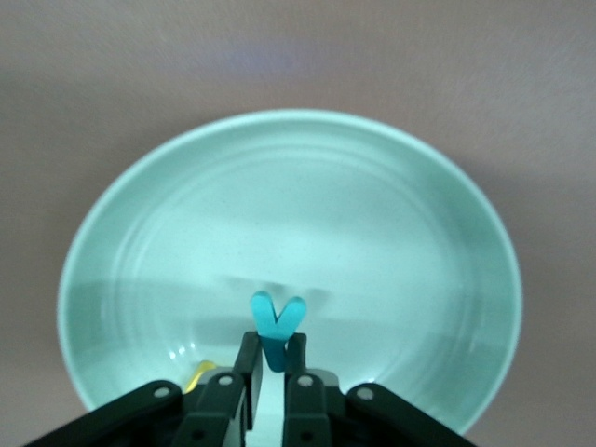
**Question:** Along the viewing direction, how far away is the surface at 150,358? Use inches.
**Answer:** The surface at 150,358 sits about 7 inches away.

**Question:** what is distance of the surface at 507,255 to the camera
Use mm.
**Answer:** It's about 147 millimetres away.

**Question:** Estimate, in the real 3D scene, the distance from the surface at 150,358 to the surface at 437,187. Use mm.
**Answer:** Around 157 millimetres.

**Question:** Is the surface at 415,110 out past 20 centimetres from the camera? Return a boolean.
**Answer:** False

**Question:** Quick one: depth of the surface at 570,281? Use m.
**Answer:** Somewhere near 0.18 metres.

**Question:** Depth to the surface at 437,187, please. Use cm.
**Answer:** Its depth is about 15 centimetres.

